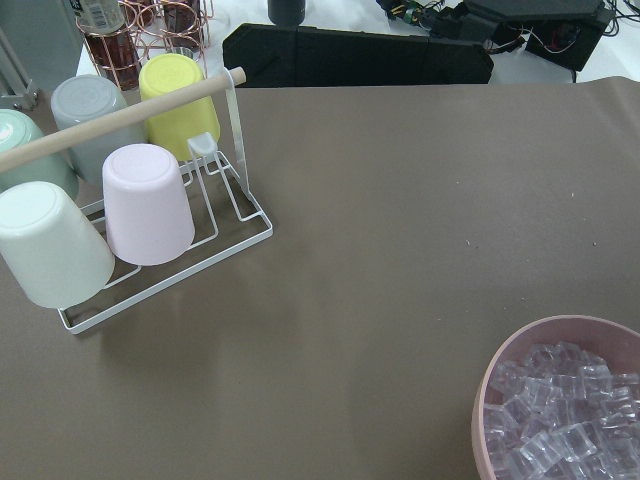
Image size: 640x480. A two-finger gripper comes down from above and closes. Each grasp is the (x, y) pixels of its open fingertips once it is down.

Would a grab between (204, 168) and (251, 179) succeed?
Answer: No

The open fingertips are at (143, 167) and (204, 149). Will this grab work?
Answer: No

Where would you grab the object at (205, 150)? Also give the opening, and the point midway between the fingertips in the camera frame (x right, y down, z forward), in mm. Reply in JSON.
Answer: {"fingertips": [[181, 172], [233, 163]], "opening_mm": 45, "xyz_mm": [-98, -66, 406]}

